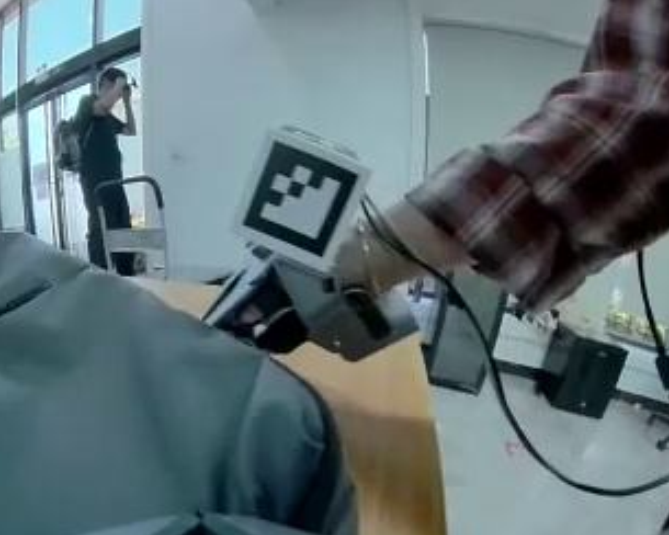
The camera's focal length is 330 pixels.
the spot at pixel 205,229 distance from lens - 2.86 m
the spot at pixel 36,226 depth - 3.56 m
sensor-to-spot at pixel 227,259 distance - 2.87 m
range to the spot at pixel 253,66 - 2.62 m
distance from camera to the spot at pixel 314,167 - 0.20 m
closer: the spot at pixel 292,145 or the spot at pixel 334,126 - the spot at pixel 292,145
